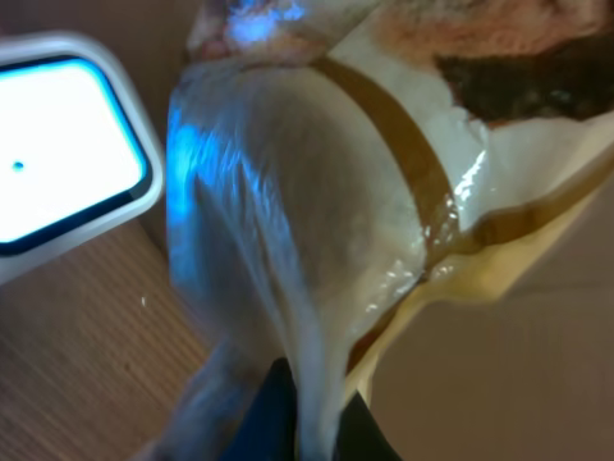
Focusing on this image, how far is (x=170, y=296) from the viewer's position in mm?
307

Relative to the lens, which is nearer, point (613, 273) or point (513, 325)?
point (613, 273)

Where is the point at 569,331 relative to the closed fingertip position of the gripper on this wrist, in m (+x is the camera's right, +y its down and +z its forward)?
(0.168, 0.031, 0.168)

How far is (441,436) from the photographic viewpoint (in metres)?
0.368

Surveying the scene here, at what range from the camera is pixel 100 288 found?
264 millimetres

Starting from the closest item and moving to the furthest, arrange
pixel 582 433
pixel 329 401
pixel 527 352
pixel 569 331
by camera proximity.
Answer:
pixel 329 401
pixel 569 331
pixel 527 352
pixel 582 433

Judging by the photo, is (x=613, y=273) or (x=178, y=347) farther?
(x=178, y=347)

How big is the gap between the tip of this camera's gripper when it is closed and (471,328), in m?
0.228

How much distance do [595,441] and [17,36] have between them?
1.584 feet

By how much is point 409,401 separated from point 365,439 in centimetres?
32.8

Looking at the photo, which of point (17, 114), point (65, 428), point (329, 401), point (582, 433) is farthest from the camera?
point (582, 433)

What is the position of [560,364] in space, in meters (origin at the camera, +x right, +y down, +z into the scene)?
(0.176, 0.092, 0.279)

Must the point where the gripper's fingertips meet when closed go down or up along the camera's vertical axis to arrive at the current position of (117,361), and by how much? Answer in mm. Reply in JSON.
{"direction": "down", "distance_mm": 48}

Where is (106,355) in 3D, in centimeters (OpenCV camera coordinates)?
(-12.3, 7.7, 25.9)

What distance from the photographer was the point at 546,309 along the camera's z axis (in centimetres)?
26.2

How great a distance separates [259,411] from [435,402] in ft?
1.053

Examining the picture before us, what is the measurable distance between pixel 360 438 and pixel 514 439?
0.355 meters

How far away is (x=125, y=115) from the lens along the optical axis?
0.687 ft

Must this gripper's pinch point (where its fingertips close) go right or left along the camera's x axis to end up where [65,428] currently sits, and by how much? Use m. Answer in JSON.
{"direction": "left", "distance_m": 0.136}

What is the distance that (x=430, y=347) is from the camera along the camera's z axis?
1.028 feet

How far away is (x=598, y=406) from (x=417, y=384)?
0.128 metres

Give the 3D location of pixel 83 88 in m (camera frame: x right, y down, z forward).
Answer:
(-0.103, -0.065, 0.193)

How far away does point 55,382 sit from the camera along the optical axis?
23.2 centimetres

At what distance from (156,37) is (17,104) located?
3.86 inches

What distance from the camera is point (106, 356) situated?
25.9 cm

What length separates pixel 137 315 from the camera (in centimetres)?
28.1

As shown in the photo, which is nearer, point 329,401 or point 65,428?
point 329,401
